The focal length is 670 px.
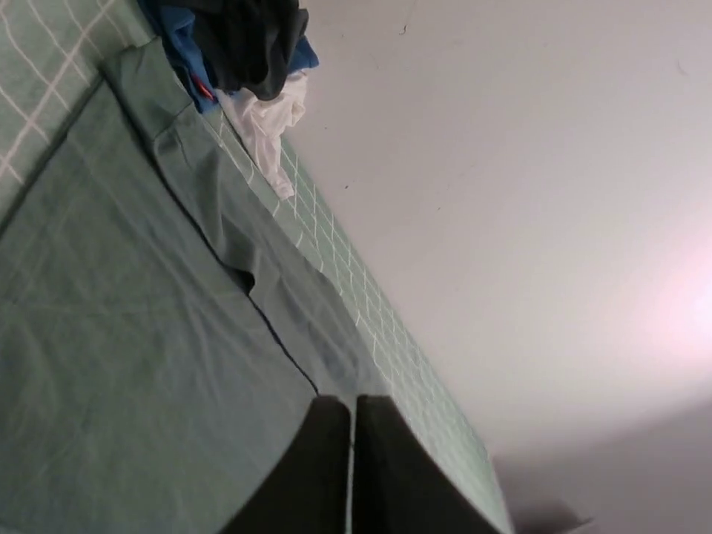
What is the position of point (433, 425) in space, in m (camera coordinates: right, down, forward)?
(0.110, 0.224, 0.948)

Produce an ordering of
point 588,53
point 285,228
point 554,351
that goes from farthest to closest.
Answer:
point 554,351 > point 588,53 > point 285,228

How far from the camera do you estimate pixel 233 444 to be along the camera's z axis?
0.413 m

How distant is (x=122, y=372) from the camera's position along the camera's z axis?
339 millimetres

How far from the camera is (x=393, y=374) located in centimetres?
85.3

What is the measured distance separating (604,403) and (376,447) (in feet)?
3.797

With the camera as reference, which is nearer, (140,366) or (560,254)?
(140,366)

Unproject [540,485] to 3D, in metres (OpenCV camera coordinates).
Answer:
(0.360, 0.427, 1.315)

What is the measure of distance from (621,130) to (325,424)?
80.7 cm

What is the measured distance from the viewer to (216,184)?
520mm

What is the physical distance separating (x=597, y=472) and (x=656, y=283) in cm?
47.6

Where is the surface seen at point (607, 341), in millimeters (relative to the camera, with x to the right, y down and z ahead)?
(394, 117, 1058)

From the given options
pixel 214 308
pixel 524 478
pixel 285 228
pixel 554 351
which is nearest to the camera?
pixel 214 308

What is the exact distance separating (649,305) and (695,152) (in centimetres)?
26.3

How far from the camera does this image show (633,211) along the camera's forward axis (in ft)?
2.945

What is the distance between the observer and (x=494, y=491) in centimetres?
123.3

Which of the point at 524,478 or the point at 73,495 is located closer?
the point at 73,495

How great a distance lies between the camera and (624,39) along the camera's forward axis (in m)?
0.748

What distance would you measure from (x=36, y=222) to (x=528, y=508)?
1268mm

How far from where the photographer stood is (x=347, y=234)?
0.906m

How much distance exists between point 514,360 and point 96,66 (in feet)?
2.717

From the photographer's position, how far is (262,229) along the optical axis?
60.8 cm

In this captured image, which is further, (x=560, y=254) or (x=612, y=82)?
(x=560, y=254)
